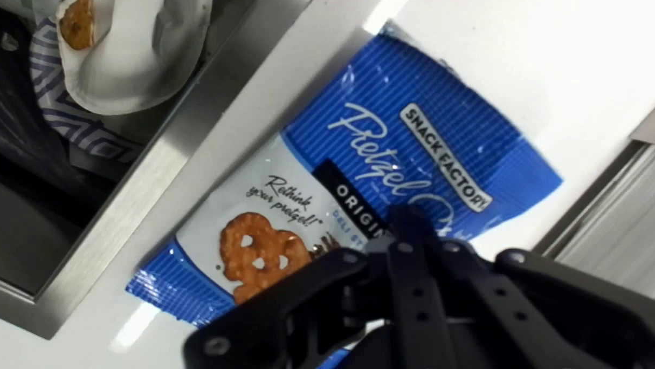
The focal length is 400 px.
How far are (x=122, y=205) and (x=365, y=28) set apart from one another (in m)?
0.143

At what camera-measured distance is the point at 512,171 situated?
0.155 m

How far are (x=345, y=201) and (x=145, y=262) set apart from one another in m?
0.111

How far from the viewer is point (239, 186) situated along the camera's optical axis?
0.602 feet

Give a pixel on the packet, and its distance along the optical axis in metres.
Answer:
[335,161], 0.169 metres

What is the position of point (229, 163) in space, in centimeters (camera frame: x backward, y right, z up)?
(-19.4, -4.8, 1.0)

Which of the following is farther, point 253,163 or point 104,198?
point 104,198

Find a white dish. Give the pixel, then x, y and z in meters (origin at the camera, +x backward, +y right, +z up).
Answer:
[130,74], at (-0.299, -0.147, 0.082)

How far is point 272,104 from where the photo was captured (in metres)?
0.189

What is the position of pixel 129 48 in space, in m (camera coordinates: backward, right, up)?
(-0.284, -0.141, 0.097)

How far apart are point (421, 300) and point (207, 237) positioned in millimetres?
124

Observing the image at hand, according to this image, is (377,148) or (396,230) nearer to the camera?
(396,230)

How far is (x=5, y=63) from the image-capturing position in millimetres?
345

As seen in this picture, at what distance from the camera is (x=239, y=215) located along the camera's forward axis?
0.185 metres

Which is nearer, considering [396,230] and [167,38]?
[396,230]

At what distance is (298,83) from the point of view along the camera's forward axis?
0.616 feet

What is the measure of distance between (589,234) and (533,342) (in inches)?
6.87

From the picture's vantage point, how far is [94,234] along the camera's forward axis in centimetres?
19.2

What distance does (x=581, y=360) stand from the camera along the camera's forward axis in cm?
7.2
